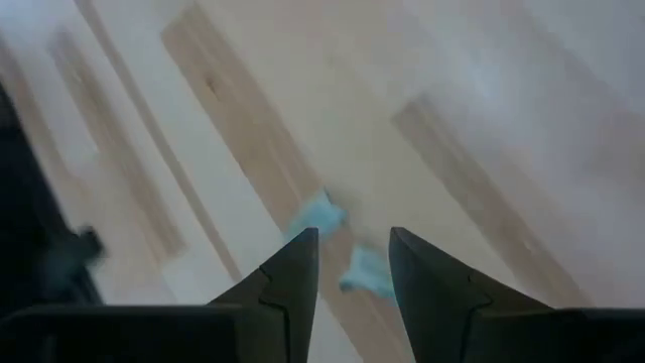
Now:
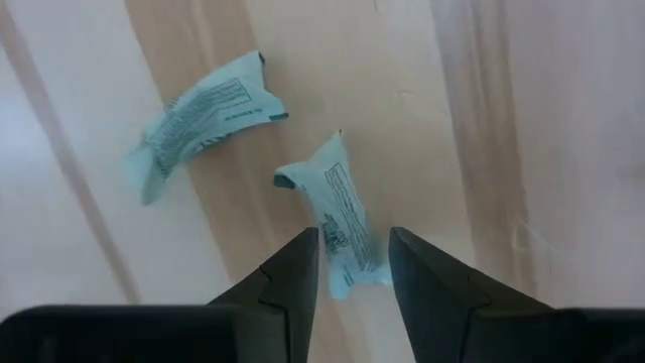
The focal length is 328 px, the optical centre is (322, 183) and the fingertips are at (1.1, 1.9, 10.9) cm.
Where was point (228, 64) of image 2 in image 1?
[311, 199]
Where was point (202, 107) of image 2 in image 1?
[304, 226]
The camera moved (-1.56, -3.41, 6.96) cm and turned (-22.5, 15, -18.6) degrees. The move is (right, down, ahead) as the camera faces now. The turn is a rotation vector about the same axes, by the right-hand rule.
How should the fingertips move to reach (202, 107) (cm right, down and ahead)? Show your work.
Match in image 1: (304, 226)
Lens distortion: small
Corrected for the turn = (304, 226) rotated by (22.5, -15, 18.6) degrees = (221, 71)
Parallax in y = 71 - 107 = -36 px
Pixels from centre = 71 - 183 = -112 px
Depth = (focal length * move down - pixels from centre * move ahead) / parallax = (328 * (-3.41) - (-112) * 6.96) / (-36) = (-1118.48 - (-779.52)) / (-36) = -338.96 / (-36) = 9.4 cm
Right of the camera = (x - centre x) * depth / focal length = (202 - 322) * 9.4 / 328 = -3.4 cm
Down from the camera = (y - centre y) * depth / focal length = (107 - 183) * 9.4 / 328 = -2.2 cm
From the fingertips = (right, down, depth) - fingertips = (-3.4, -2.2, 9.4) - (1.1, 1.9, 10.9) = (-4.5, -4.1, -1.5) cm
Would the fingertips close on that exact spot? no
